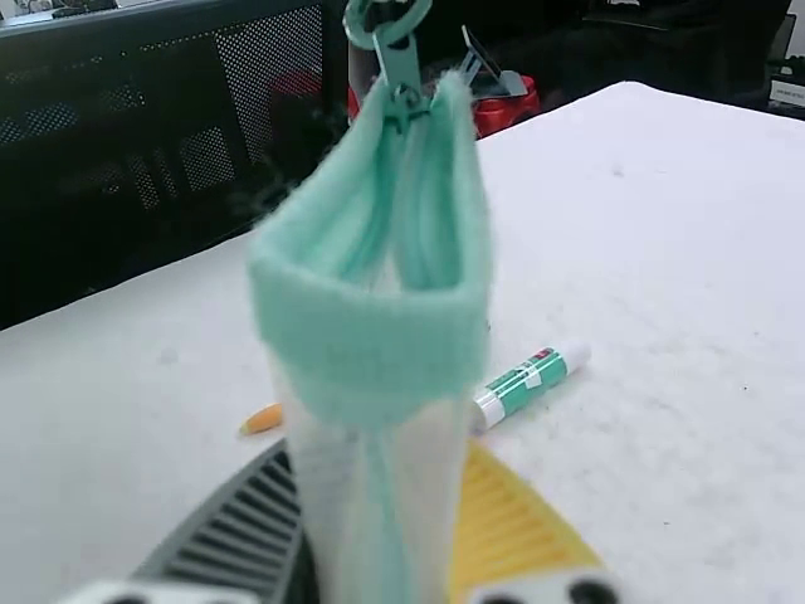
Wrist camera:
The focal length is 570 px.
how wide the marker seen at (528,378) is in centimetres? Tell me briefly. I'd estimate 1.9cm.
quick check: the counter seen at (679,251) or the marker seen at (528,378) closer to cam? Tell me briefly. Going with the marker.
